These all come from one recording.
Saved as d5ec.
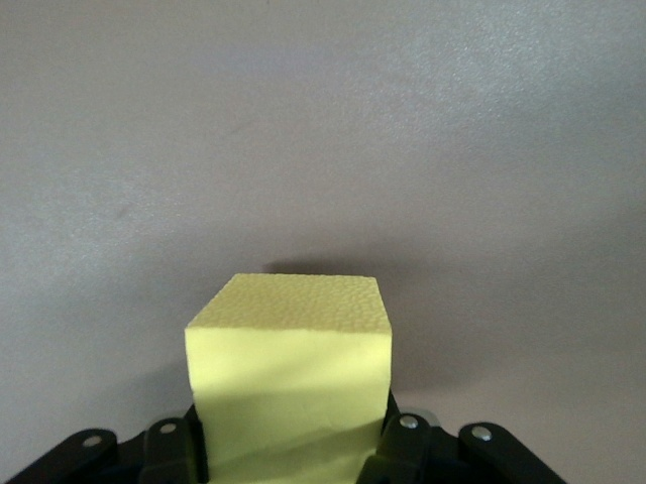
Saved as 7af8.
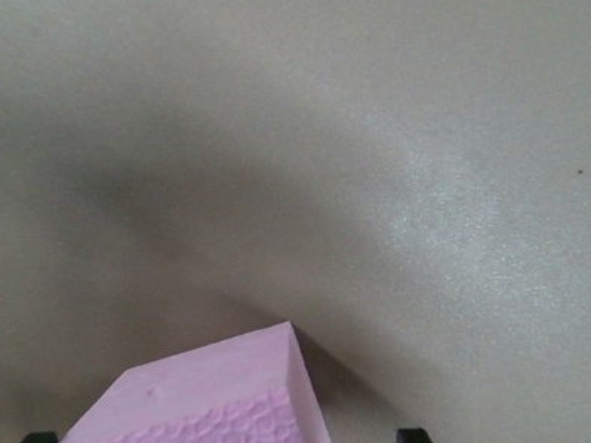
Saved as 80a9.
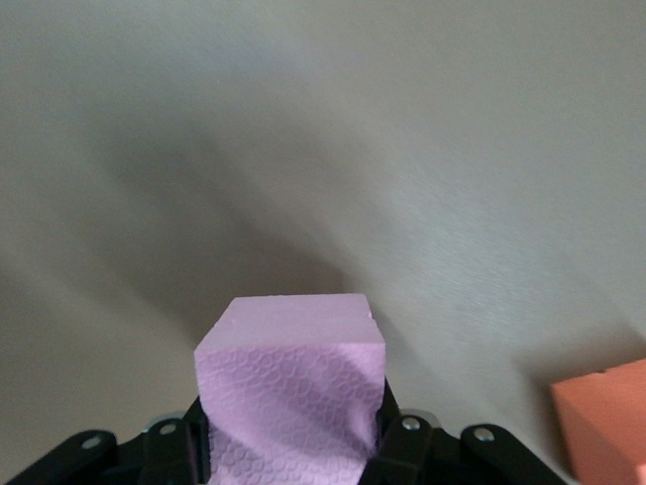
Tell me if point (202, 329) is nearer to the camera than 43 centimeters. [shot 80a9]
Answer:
Yes
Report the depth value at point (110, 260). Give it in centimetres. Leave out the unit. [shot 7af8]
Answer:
18.6
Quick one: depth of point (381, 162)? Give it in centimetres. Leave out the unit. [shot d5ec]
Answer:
16.8
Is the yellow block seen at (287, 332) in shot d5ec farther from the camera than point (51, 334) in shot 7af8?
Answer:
No
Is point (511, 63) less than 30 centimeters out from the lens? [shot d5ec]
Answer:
Yes
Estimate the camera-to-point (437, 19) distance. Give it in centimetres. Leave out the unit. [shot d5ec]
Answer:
15.7
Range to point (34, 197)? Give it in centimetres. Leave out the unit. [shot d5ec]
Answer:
18.2
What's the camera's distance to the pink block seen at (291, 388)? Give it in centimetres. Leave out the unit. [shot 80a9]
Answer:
11.8
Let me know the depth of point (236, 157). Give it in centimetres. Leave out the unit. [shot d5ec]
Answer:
17.2
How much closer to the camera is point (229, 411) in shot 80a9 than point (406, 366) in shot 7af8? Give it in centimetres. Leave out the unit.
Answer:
6.6
